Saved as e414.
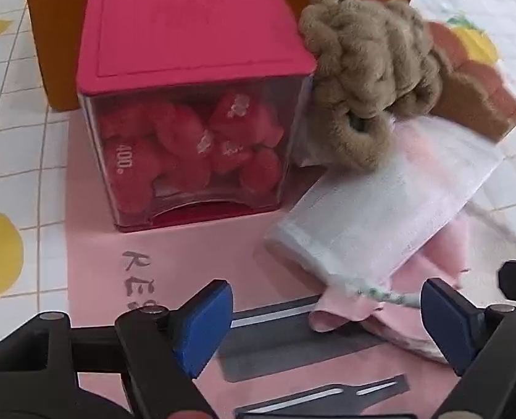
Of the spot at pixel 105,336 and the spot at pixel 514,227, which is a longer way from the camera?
spot at pixel 514,227
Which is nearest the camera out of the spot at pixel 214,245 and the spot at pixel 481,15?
spot at pixel 214,245
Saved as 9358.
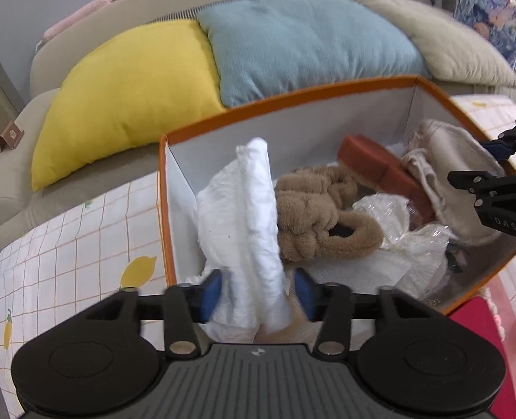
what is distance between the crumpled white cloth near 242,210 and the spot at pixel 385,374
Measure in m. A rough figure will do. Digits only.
0.11
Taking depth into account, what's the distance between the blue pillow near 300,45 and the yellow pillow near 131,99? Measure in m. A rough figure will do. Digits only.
0.28
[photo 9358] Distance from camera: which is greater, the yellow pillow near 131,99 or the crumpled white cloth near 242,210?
yellow pillow
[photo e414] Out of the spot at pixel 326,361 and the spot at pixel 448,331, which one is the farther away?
spot at pixel 326,361
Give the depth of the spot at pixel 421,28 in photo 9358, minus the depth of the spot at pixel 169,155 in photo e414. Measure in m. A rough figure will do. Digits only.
0.10
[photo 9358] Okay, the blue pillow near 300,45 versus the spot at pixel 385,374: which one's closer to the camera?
spot at pixel 385,374
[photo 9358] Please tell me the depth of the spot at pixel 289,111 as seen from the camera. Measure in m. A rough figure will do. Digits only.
0.23
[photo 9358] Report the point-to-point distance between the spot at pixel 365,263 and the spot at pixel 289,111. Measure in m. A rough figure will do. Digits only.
0.15
